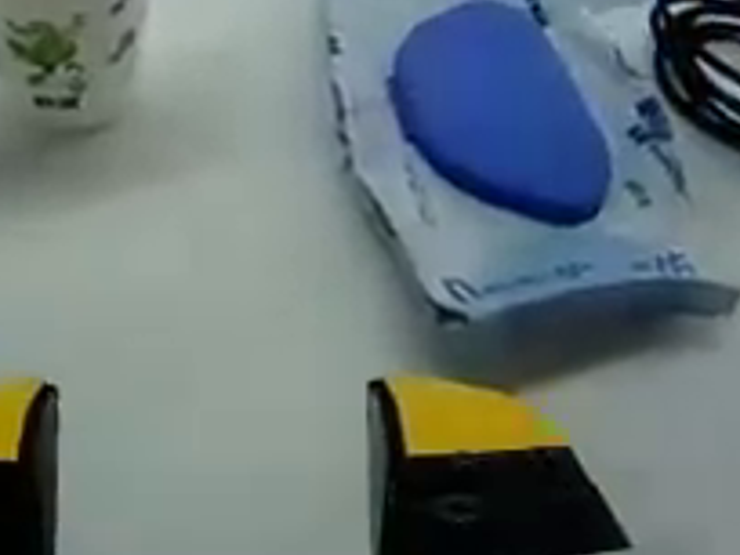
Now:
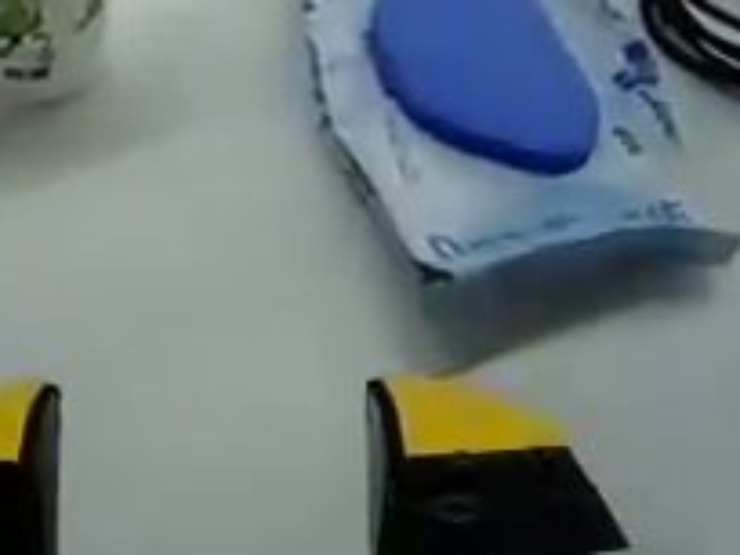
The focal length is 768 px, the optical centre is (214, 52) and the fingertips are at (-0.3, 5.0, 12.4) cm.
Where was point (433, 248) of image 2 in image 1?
[449, 290]
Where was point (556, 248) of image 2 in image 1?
[568, 295]
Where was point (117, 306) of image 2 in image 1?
[138, 329]
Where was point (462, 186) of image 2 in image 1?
[478, 232]
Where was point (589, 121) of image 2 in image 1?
[602, 173]
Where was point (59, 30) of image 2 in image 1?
[93, 62]
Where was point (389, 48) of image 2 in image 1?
[412, 95]
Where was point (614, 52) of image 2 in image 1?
[629, 107]
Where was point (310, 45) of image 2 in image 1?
[335, 87]
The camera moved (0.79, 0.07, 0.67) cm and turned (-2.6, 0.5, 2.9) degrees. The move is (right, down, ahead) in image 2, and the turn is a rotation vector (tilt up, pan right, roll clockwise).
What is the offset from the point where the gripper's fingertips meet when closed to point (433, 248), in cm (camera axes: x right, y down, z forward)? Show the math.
Match in image 1: (449, 290)
Lens distortion: too large to triangulate
Depth ≈ 19.5 cm
Right of the camera ≈ 5.9 cm
Down from the camera ≈ 5.2 cm
From the fingertips = (right, down, depth) - fingertips = (5.9, 5.2, 19.5) - (-0.3, 5.0, 12.4) = (6.2, 0.2, 7.1) cm
Between the fingers? no
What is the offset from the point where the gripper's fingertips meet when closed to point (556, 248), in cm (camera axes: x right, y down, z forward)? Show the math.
Match in image 1: (568, 295)
Lens distortion: too large to triangulate
Depth ≈ 18.5 cm
Right of the camera ≈ 9.1 cm
Down from the camera ≈ 5.2 cm
From the fingertips = (right, down, depth) - fingertips = (9.1, 5.2, 18.5) - (-0.3, 5.0, 12.4) = (9.4, 0.2, 6.1) cm
Between the fingers? no
